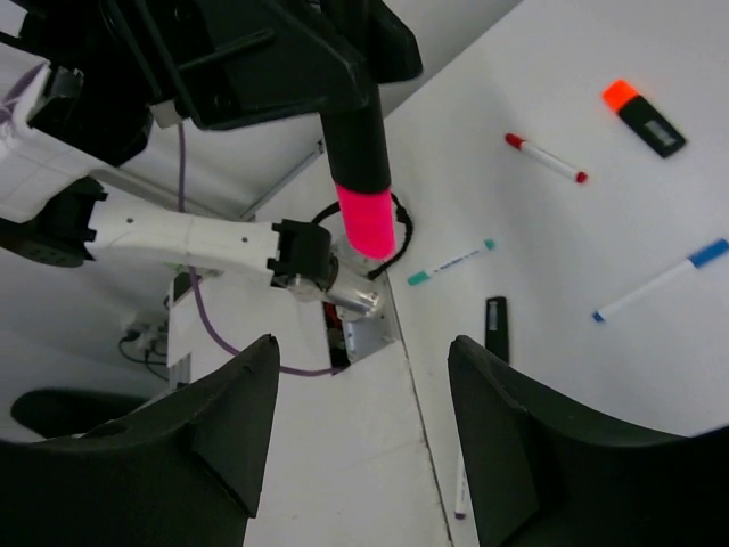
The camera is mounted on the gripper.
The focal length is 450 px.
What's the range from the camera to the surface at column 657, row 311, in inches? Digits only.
15.5
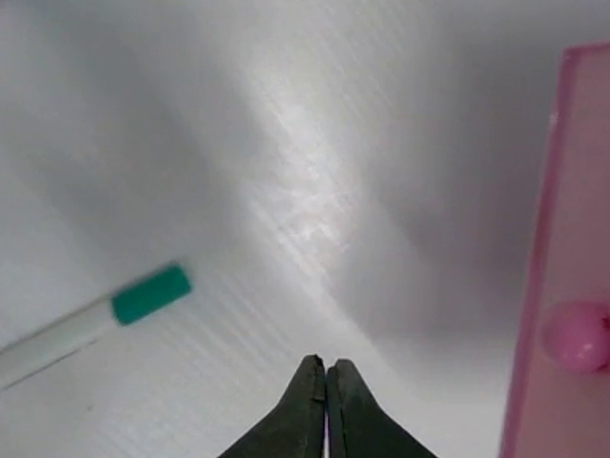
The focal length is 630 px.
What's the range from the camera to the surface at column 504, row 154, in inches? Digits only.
10.1
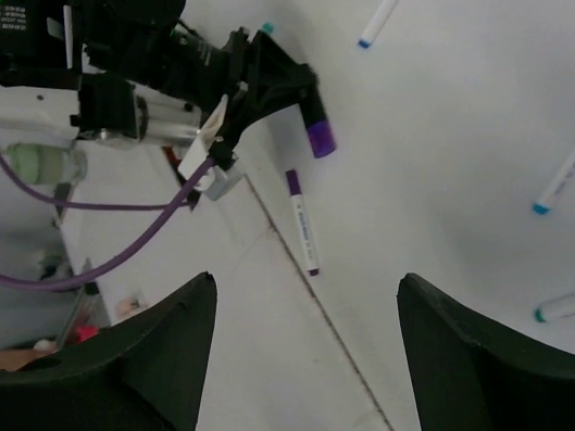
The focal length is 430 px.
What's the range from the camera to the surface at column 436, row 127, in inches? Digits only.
14.3
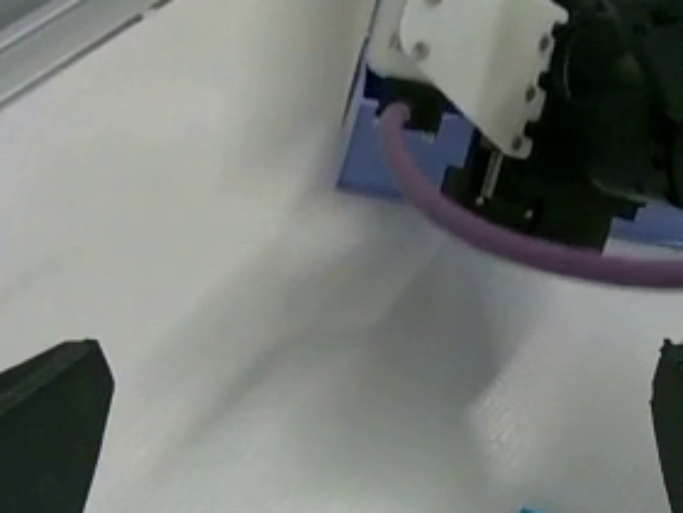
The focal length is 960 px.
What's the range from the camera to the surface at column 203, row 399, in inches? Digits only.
18.1
